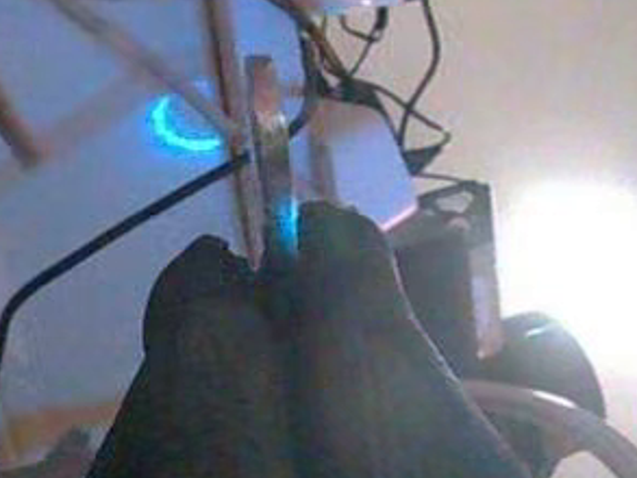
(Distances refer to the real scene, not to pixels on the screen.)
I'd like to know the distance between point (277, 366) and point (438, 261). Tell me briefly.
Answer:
Best guess: 61.9 centimetres.
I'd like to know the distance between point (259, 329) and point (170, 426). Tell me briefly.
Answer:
Best guess: 1.7 centimetres.
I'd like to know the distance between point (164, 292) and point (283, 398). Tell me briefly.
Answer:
Best guess: 2.0 centimetres.
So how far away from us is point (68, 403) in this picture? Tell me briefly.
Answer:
Around 49.0 centimetres.
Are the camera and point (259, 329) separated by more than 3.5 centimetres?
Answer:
Yes.
